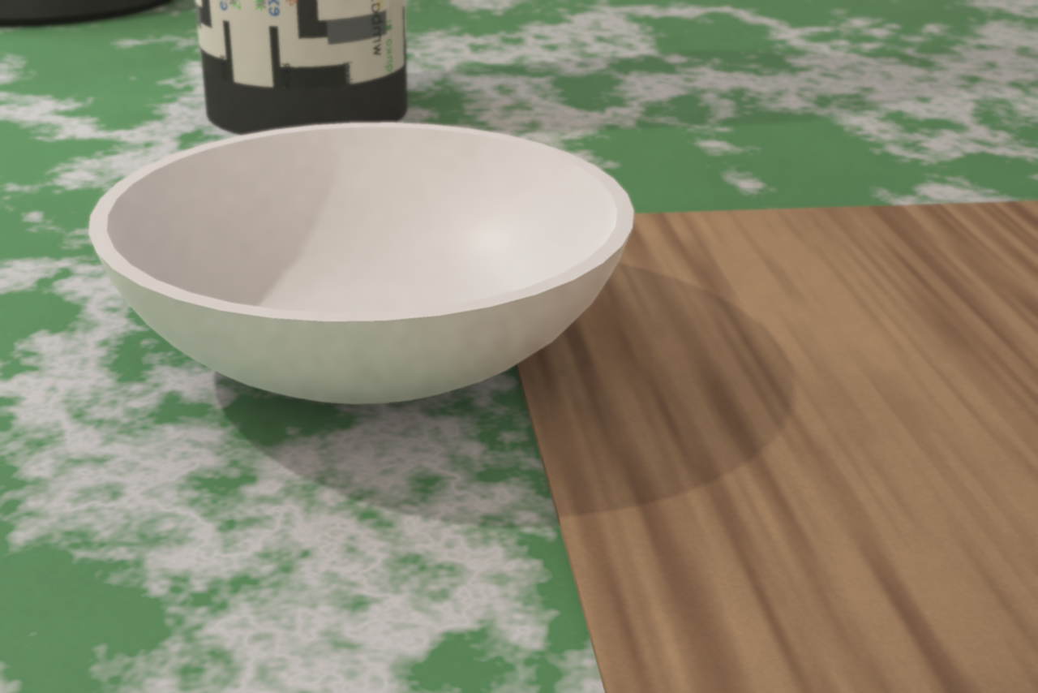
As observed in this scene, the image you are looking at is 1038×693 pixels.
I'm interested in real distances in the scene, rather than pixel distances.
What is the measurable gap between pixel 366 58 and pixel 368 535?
19.5cm

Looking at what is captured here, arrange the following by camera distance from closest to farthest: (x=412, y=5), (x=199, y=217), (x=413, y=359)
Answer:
(x=413, y=359)
(x=199, y=217)
(x=412, y=5)

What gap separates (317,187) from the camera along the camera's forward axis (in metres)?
0.28

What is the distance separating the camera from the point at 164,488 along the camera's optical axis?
0.705 feet

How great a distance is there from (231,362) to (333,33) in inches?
6.59

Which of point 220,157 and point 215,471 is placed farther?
point 220,157

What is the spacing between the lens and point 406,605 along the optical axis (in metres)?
0.19

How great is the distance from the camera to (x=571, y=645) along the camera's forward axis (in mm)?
182

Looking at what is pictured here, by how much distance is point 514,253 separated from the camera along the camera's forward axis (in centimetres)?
27.2

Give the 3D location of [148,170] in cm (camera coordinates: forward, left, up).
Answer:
(25.8, 7.1, 3.4)

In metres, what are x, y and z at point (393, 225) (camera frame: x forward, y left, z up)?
(0.283, 0.026, 0.025)

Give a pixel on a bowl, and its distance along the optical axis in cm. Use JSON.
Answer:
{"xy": [362, 255], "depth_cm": 28.0}

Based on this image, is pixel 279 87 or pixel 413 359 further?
pixel 279 87

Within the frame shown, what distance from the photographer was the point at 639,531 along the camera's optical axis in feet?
0.67

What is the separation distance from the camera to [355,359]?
0.680 feet

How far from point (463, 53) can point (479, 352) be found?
25.9cm

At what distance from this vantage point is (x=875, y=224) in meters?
0.32
